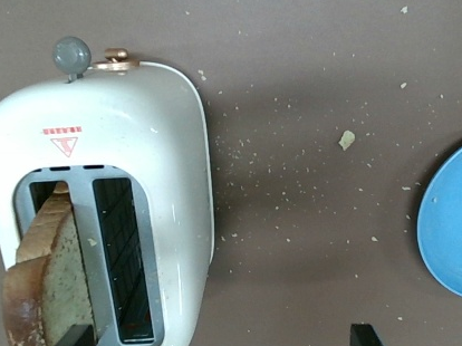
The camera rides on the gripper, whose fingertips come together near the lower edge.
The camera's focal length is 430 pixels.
Input: Find the left/right offset of the white toaster seen at (115, 178) relative to the tips of the gripper. Report lengths in millimeters.
Output: left: 86
Input: Is the white toaster seen at (115, 178) still farther away than 100 millimeters along the line the tool tip is pointing? Write 1 for yes and 0 for no.
Output: 1
